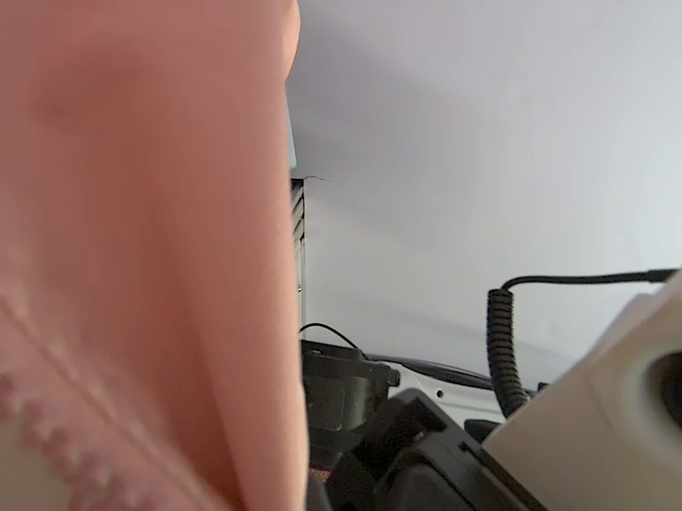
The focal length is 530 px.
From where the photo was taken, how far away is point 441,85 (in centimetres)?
63.8

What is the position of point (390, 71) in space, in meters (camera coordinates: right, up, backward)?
(0.056, 0.208, -0.635)

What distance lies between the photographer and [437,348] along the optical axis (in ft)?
2.753

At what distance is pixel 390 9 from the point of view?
598 millimetres

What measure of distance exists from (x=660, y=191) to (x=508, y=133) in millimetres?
184

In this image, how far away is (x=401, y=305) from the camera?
810 mm

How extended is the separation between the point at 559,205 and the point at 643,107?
0.135 metres

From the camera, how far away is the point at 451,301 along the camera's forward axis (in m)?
0.795

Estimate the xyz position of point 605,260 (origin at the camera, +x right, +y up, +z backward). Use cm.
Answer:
(32.7, -0.1, -73.2)

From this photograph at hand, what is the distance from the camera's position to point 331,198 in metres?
0.731

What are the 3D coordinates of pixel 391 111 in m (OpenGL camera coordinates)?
(0.058, 0.169, -0.660)

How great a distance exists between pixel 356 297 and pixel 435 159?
23.3 centimetres

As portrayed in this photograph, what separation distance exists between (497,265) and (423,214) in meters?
0.120

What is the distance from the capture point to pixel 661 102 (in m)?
0.628

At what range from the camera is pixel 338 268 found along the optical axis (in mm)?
790

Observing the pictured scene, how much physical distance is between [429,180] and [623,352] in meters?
0.602

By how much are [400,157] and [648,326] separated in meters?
0.598

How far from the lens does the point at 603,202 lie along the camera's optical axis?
69.4cm
